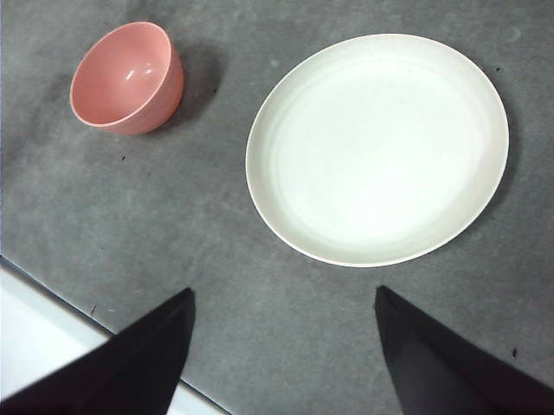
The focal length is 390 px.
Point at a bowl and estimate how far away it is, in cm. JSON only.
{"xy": [125, 76], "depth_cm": 42.5}
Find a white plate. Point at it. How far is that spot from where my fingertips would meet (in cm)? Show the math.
Where the fingertips would meet: at (287, 299), depth ≈ 12.3 cm
White plate: at (377, 147), depth ≈ 32.3 cm
Forward = object depth - fingertip depth = 32.3 - 12.3 = 20.0 cm
Right of the fingertips ≈ 7.7 cm
Down from the fingertips ≈ -7.9 cm
Total distance = √(forward² + right² + down²) = √(20.0² + 7.7² + (-7.9)²) = 22.8 cm
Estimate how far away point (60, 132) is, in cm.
46.1
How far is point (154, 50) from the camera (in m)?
0.404
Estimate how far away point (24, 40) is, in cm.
54.8
